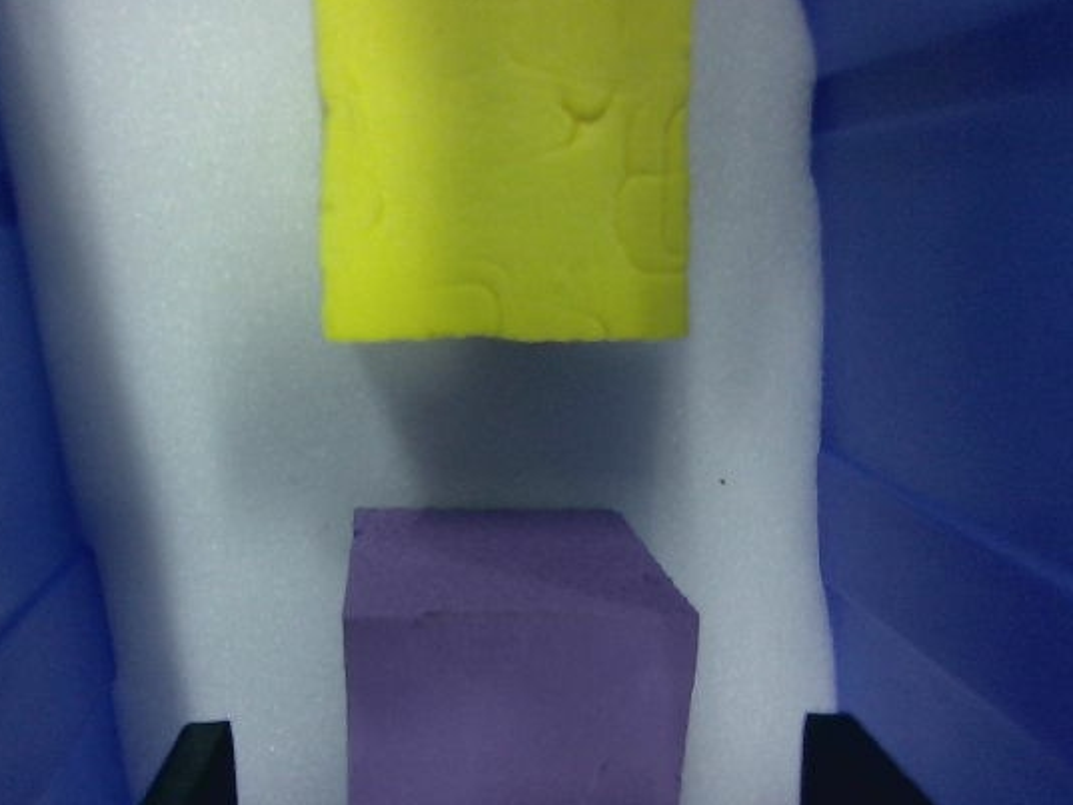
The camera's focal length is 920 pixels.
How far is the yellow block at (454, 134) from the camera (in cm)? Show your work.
Actual size ~ 5.6 cm
Endpoints: (322, 134), (686, 134)
Size in pixels = 686 - 322 = 364 px
Distance = focal length * actual size / size in pixels = 920 * 5.6 / 364 = 14.2 cm
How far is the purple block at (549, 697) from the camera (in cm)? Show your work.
Actual size ~ 5.9 cm
Endpoints: (346, 697), (690, 697)
Size in pixels = 690 - 346 = 344 px
Distance = focal length * actual size / size in pixels = 920 * 5.9 / 344 = 15.8 cm
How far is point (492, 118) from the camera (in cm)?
14.2
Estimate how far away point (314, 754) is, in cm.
22.2
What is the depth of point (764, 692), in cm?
22.6
